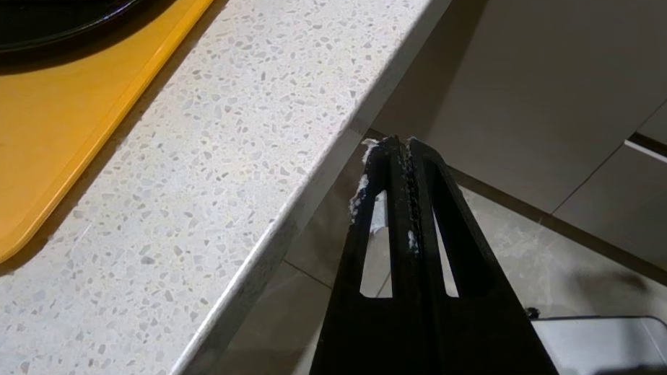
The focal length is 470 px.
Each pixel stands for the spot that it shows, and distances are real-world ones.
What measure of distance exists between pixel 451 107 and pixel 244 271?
727 millimetres

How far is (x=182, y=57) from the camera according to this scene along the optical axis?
0.242m

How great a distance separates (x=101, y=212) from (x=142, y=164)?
2.7 cm

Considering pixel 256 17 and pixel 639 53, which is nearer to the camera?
pixel 256 17

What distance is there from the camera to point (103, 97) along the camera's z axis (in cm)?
23.6

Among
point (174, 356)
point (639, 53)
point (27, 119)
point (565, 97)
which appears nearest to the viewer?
point (174, 356)

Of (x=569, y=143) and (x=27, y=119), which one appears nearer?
(x=27, y=119)

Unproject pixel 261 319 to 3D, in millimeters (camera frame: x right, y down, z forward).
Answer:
(-152, 281, 1021)

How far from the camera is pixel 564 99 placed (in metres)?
0.676

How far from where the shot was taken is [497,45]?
66.3 cm

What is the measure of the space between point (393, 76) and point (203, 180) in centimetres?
11.2

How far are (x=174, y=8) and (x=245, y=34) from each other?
0.045 meters

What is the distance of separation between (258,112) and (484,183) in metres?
0.974

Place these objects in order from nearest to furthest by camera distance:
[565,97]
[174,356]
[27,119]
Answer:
[174,356] < [27,119] < [565,97]

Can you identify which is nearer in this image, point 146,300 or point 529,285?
point 146,300

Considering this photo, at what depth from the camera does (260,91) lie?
0.759 feet

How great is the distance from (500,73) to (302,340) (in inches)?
25.82

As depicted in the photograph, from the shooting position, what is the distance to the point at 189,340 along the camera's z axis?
0.620 feet

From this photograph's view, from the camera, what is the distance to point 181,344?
18.8 centimetres

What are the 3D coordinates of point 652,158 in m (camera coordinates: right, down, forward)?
(0.476, -0.044, 0.673)

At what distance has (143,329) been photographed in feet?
0.628

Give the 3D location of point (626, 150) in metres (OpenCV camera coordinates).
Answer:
(0.448, -0.057, 0.693)

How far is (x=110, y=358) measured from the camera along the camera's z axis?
0.188 meters
